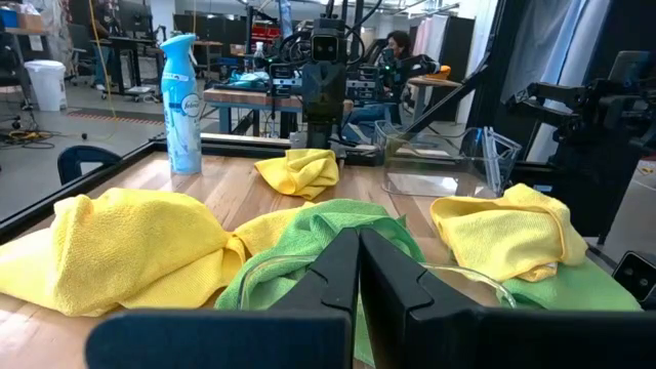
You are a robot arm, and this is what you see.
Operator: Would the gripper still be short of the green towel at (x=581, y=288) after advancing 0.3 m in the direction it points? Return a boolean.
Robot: False
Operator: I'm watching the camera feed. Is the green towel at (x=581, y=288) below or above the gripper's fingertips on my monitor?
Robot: Below
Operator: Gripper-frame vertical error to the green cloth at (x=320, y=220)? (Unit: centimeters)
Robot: Down: 9.9 cm
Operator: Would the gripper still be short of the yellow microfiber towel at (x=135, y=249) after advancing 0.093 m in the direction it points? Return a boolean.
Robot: True
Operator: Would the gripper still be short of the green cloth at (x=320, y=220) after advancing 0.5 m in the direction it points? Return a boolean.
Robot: False
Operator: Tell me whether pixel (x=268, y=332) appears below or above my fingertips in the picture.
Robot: Below
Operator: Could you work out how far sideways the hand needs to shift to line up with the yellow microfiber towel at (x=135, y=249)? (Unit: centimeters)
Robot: Left: 18.9 cm
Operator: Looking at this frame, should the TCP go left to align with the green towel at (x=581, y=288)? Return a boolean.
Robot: False
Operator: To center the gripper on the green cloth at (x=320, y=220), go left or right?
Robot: Left
